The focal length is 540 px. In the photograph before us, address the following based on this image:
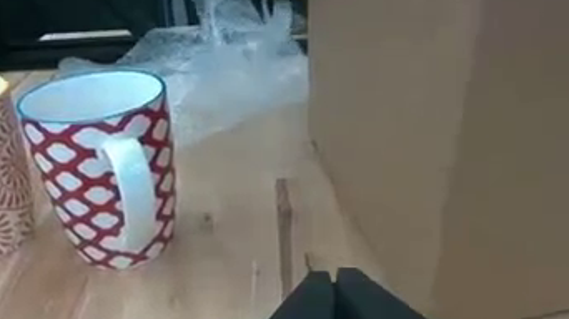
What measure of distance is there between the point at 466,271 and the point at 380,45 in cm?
11.9

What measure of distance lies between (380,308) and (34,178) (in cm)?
42.2

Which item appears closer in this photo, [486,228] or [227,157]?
[486,228]

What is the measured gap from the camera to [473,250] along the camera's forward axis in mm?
245

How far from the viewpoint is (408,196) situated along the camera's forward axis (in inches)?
10.52

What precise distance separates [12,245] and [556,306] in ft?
1.11

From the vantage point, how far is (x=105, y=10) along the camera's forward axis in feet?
2.60

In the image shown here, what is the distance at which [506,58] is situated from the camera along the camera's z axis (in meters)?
0.19

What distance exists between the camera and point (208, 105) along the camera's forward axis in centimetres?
57.4

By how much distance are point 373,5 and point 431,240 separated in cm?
12.2

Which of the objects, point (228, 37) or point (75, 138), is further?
point (228, 37)

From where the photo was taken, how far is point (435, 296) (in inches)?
10.07

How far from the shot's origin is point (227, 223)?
0.38 m

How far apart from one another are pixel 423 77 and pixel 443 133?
0.03m

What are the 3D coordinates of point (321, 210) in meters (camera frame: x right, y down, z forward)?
(0.027, 0.037, 0.392)

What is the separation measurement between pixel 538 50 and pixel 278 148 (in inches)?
12.07

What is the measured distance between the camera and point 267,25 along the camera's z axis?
0.70 metres

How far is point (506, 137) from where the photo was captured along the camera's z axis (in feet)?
0.69

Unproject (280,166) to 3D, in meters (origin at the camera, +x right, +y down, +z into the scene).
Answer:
(-0.004, 0.007, 0.451)

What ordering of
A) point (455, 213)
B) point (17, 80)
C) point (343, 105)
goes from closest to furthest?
point (455, 213), point (343, 105), point (17, 80)

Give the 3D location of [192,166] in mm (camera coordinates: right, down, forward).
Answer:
(-78, 7, 455)

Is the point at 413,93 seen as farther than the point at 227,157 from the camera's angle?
No

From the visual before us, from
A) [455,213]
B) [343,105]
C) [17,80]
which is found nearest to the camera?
[455,213]
